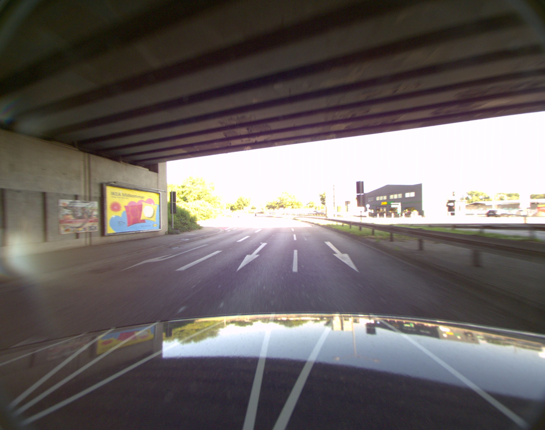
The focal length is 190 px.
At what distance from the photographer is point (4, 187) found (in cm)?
665

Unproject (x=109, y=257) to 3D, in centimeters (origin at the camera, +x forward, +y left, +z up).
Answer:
(754, 645, -159)

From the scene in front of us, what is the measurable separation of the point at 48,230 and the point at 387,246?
1380 cm

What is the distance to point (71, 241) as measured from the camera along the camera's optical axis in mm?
8529

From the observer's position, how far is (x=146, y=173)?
12524 millimetres

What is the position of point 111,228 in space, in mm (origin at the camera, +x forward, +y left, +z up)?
(10167, 8598, -613)

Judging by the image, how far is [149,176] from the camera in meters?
12.8

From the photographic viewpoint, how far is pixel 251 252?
846 centimetres

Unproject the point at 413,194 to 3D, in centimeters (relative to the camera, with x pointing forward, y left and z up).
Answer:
(4299, -3151, 507)

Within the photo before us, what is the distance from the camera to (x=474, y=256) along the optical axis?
401 centimetres

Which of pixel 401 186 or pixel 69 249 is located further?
pixel 401 186

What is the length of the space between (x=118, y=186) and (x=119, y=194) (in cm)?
55

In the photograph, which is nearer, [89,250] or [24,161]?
[24,161]

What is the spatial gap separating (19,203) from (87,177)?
8.64 ft

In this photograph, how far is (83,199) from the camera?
899 cm

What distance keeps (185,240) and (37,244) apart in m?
6.07

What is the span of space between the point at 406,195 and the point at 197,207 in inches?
2028

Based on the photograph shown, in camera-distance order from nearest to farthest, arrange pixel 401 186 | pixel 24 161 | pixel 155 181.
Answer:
pixel 24 161
pixel 155 181
pixel 401 186

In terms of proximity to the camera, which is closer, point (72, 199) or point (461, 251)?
point (461, 251)

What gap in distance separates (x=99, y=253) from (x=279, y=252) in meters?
7.73

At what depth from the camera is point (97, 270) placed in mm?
6342

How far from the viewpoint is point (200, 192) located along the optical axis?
60.3m

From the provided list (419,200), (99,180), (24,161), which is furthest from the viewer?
(419,200)
